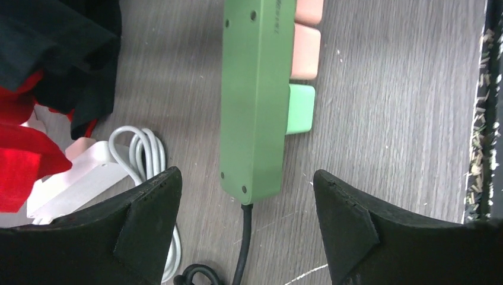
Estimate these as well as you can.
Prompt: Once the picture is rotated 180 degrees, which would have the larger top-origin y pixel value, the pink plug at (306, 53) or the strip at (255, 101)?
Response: The pink plug

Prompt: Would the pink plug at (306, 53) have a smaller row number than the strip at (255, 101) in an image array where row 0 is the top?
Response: Yes

